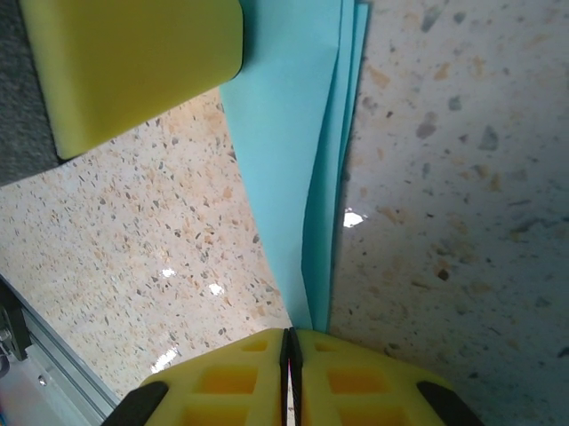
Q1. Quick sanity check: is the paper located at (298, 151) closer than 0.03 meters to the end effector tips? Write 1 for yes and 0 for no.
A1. 0

